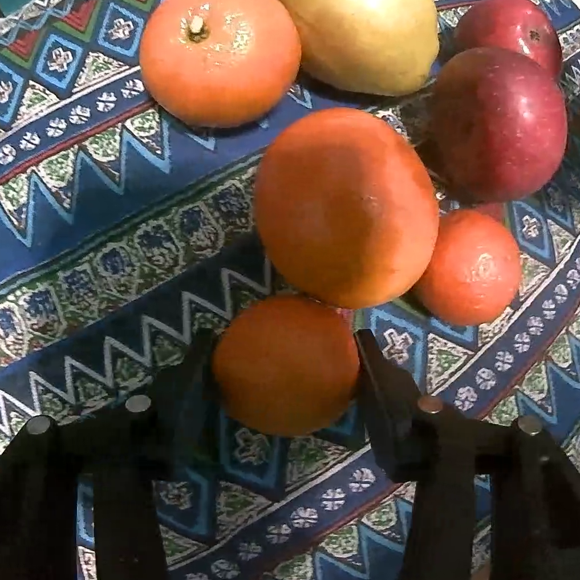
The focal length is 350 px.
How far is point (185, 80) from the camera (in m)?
0.109
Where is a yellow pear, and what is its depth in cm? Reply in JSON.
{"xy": [361, 19], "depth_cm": 11.4}
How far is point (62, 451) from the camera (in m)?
0.057
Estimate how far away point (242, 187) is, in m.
0.147
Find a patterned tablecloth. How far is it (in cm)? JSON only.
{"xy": [56, 182], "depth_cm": 12.9}
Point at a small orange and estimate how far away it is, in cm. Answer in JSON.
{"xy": [287, 364], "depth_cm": 9.0}
